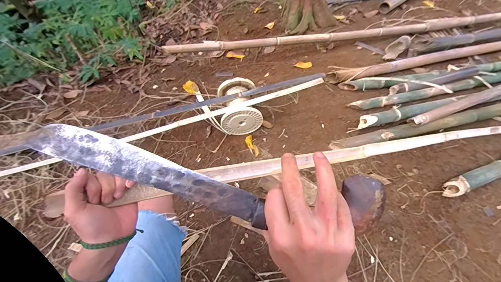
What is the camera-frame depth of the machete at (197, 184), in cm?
24.0
